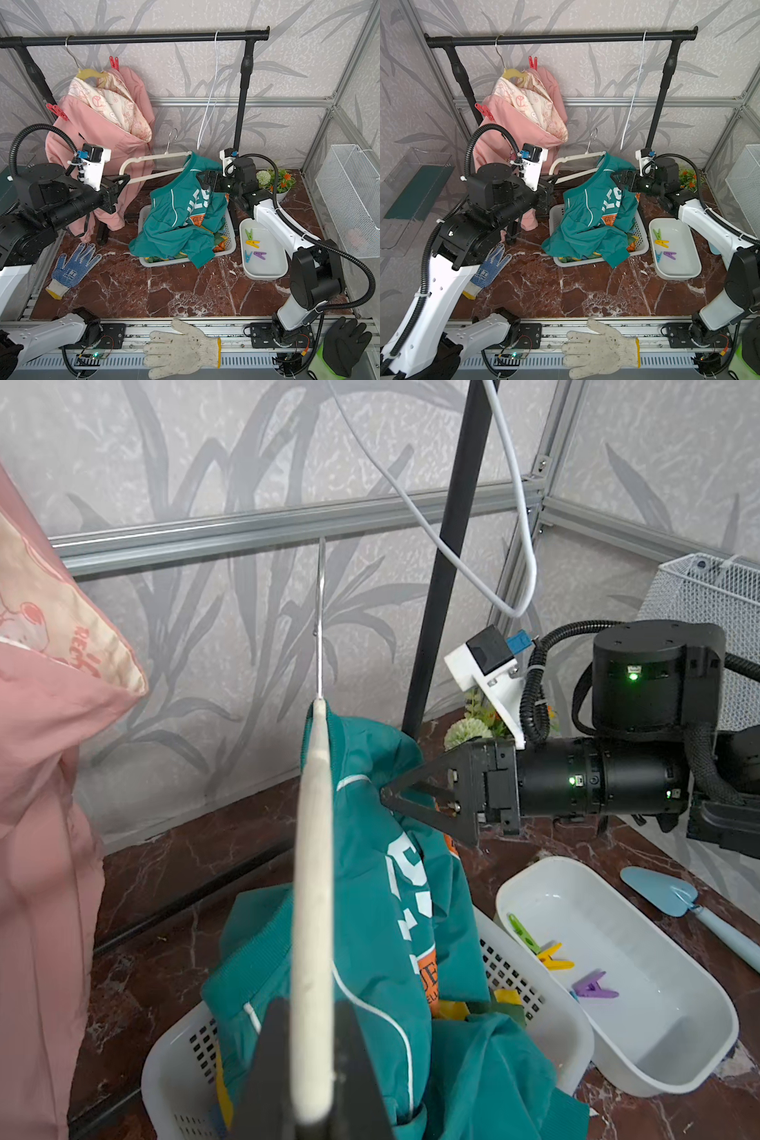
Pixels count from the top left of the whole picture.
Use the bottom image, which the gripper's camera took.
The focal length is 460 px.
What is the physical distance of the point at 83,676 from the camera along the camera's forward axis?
0.196 meters

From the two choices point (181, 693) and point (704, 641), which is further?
point (181, 693)

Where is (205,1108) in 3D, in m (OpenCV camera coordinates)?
(-0.167, 0.311, 0.423)

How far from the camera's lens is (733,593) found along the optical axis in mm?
640

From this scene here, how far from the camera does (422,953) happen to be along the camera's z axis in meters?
0.367

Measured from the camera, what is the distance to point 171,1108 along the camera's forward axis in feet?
1.191

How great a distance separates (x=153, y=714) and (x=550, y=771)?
1.634ft

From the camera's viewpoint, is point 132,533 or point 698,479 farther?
point 698,479

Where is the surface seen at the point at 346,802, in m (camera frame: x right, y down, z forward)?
(-0.028, 0.030, 0.350)

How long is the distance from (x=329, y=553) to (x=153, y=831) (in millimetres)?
460

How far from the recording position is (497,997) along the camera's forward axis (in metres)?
0.498

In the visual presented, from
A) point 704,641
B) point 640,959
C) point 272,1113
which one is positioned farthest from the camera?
point 640,959

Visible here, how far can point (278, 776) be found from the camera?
0.802 metres

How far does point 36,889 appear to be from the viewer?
359 millimetres

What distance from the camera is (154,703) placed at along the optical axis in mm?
592

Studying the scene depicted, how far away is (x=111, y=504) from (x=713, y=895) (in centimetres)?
91.8

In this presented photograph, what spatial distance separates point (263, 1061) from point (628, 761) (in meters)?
0.336
